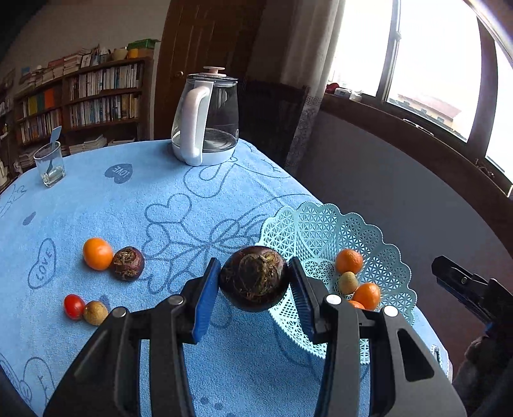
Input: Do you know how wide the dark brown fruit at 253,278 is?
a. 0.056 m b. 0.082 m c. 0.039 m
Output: c. 0.039 m
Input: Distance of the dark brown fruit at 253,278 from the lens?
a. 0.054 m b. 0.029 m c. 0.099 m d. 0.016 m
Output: c. 0.099 m
